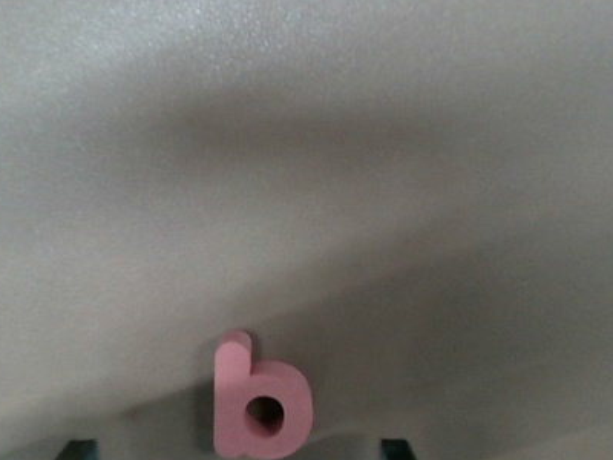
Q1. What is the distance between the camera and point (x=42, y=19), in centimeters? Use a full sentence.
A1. The camera depth at point (x=42, y=19) is 13 cm.

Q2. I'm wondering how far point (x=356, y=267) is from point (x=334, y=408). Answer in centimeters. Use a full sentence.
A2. In the real scene, point (x=334, y=408) and point (x=356, y=267) are separated by 4 cm, point to point.

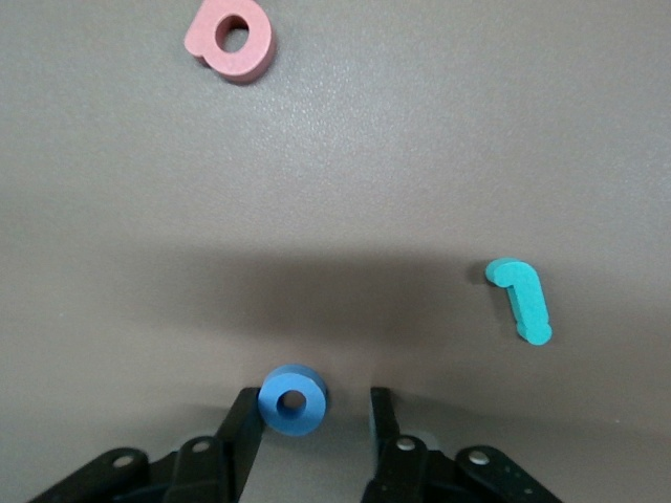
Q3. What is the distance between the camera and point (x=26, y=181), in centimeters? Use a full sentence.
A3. The camera depth at point (x=26, y=181) is 14 cm.

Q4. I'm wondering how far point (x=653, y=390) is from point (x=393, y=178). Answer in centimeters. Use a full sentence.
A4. In the real scene, point (x=393, y=178) and point (x=653, y=390) are separated by 13 cm, point to point.

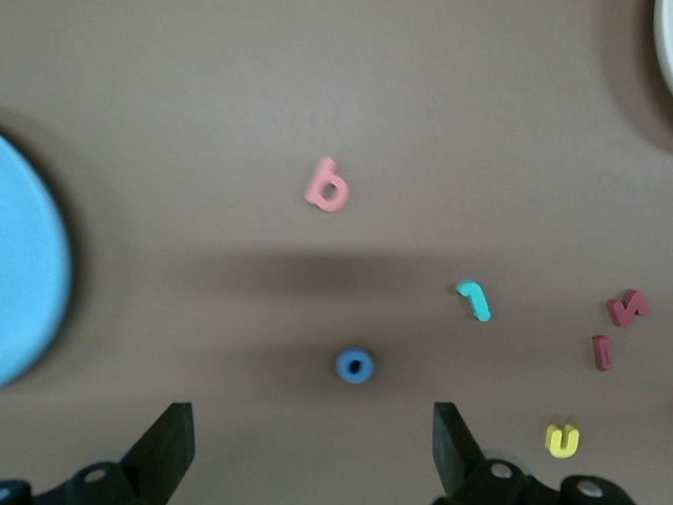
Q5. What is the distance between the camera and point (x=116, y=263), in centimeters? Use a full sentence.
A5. The camera depth at point (x=116, y=263) is 28 cm.

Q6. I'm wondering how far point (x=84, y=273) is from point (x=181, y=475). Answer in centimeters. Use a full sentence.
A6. In the real scene, point (x=181, y=475) and point (x=84, y=273) are separated by 20 cm, point to point.

